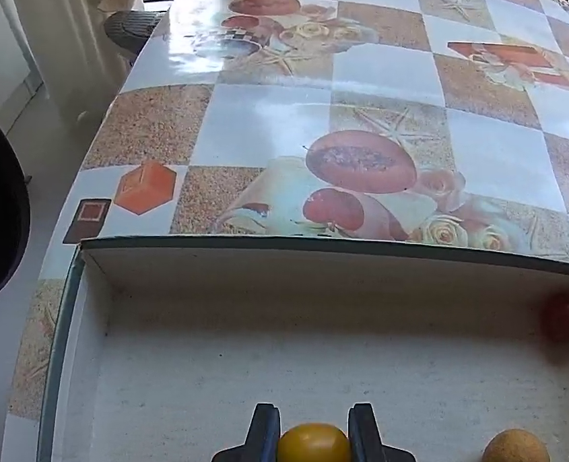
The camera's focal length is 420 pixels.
Input: What distance separates the shallow white box seen at 94,361 from the yellow tomato seen at 314,457 in centimeters?
Output: 9.0 centimeters
Input: What is the depth separation between the shallow white box seen at 94,361 and the point at 534,59, the farther of the two in centimeters?
Output: 12.8 centimeters
Input: What's the length of the vector from the point at 534,59 to the brown round fruit seen at 515,461 in centimeters?
Output: 29.6 centimeters
Input: The point at 330,191 and the brown round fruit seen at 515,461: which is further from the camera?
Output: the point at 330,191
Input: Along the viewing direction, how far away is the yellow tomato seen at 314,457 in centimeters?
Output: 9.9 centimeters
Input: What's the distance to the point at 120,349 from the camera position in centimeters?
Output: 14.6 centimeters
Input: What depth does the camera see the point at 178,77 at in centimeters?
Output: 23.6 centimeters
